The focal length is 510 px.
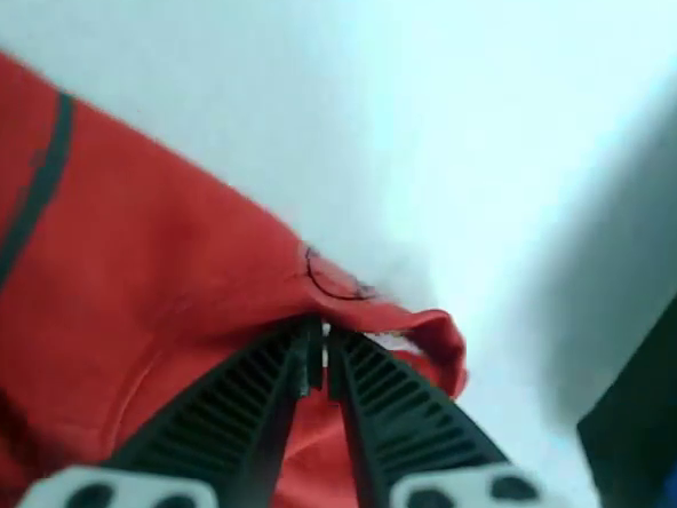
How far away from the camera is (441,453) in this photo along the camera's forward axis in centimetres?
8.5

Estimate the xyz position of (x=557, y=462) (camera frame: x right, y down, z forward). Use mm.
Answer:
(61, 58, 143)

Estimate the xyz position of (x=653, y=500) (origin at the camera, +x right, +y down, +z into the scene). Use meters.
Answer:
(0.066, 0.052, 0.106)

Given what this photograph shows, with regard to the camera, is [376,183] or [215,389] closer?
[215,389]

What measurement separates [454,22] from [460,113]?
19 mm

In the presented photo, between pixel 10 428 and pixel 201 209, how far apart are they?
74 mm

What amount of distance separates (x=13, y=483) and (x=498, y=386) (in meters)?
0.13

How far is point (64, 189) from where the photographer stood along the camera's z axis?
0.12 metres

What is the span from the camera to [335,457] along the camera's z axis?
0.14 m

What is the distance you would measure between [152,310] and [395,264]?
6.0 centimetres

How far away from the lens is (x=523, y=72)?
11.7cm

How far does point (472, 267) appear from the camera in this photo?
0.420ft

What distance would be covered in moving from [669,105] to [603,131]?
0.055 feet

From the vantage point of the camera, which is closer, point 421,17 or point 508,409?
point 421,17

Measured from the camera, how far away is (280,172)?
0.12 meters

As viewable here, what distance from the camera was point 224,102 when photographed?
0.12 meters

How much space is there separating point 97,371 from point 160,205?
0.04 meters

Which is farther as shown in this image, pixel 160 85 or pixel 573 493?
pixel 573 493

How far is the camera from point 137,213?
119 millimetres

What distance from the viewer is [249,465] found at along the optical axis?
0.09 m

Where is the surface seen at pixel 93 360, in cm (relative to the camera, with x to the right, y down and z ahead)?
(-6.0, 2.6, 12.7)
